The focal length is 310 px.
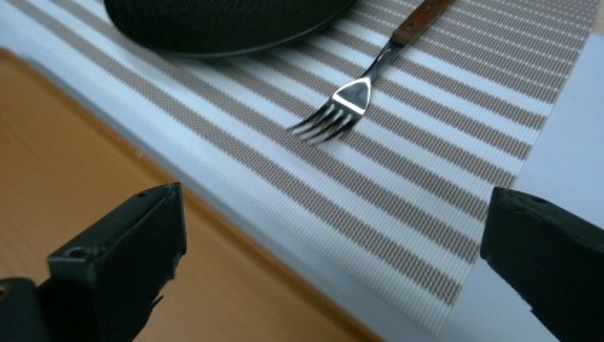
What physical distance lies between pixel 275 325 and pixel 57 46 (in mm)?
269

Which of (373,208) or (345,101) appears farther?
(345,101)

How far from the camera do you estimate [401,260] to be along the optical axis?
0.488ft

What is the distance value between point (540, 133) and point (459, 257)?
9.0cm

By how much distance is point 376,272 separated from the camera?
0.482ft

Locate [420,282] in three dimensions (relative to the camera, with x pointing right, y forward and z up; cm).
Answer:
(5.6, 14.3, -5.2)

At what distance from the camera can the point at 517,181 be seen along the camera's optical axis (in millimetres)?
161

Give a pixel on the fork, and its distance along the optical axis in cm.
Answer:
(342, 107), 19.0 cm

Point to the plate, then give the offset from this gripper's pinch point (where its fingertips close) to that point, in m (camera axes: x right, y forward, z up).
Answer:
(220, 22), offset (-0.068, 0.111, 0.117)

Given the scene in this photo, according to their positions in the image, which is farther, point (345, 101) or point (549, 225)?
point (345, 101)

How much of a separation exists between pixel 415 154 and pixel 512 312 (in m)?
0.086

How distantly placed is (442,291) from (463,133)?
3.54 inches

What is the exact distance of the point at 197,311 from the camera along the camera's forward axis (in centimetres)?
14.3

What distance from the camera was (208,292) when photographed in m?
0.146

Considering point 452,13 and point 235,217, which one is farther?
point 452,13

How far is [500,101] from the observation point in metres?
0.185

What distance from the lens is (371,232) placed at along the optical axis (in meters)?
0.156

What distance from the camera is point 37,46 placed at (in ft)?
0.805

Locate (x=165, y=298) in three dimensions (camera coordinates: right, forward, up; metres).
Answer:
(-0.064, 0.147, -0.060)
